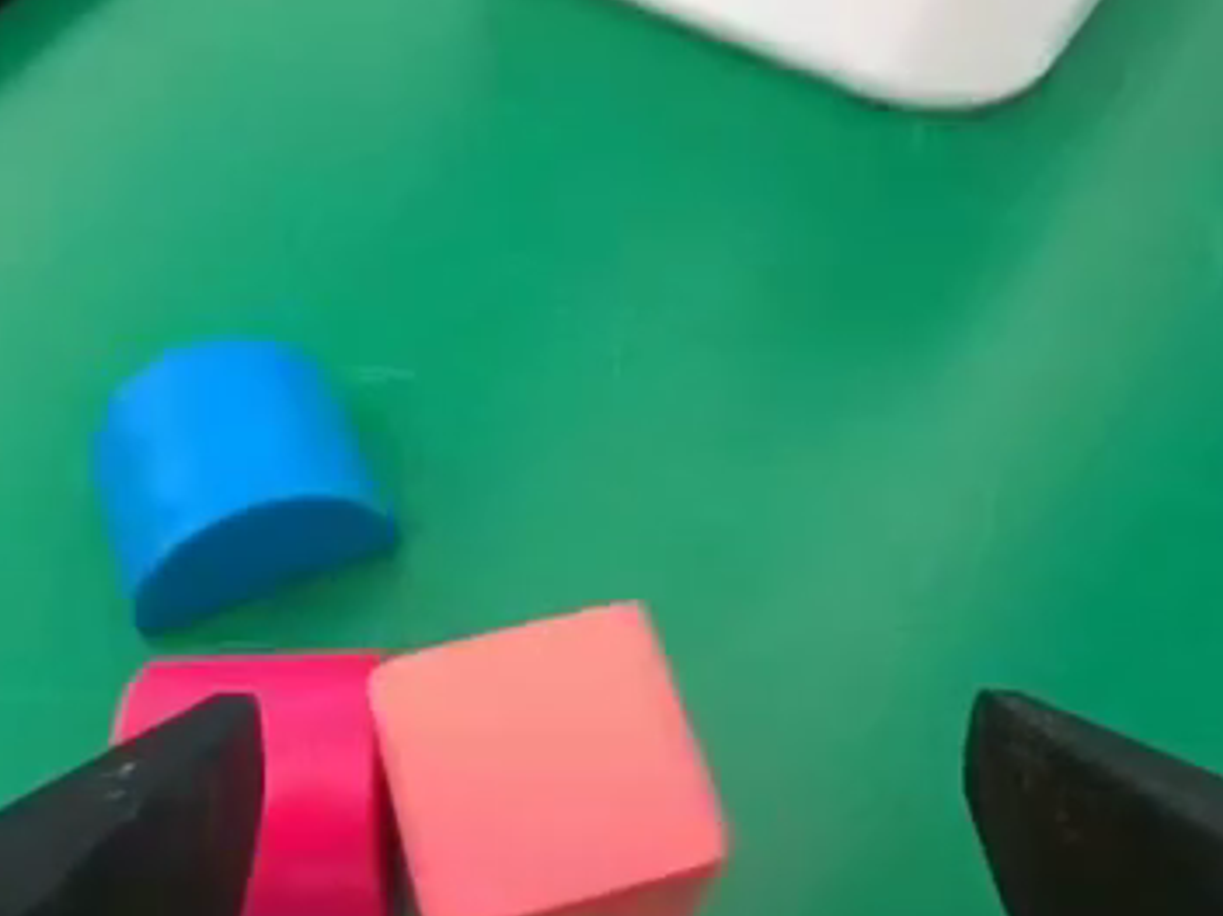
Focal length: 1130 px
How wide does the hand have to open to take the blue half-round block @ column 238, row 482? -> 3.5 cm
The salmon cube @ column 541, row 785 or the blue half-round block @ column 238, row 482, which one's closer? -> the salmon cube
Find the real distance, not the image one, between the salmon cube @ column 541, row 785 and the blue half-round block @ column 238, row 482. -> 5.9 cm
